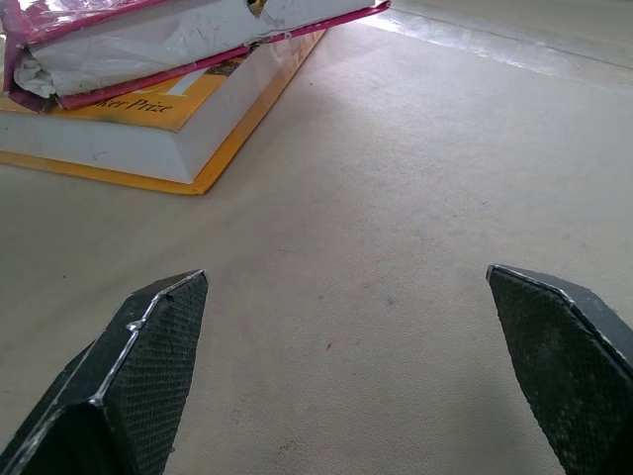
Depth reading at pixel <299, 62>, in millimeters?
Close to 220 millimeters.
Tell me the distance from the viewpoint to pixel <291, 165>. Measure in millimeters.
About 169 millimeters.
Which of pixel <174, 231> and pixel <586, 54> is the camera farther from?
Pixel <586, 54> lies farther out.
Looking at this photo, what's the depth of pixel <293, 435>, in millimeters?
About 99 millimeters from the camera.
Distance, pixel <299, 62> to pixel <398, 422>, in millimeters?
Somewhere around 192 millimeters.
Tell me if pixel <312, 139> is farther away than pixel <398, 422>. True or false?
true
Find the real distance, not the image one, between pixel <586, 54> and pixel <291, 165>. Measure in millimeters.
About 190 millimeters, straight-line.
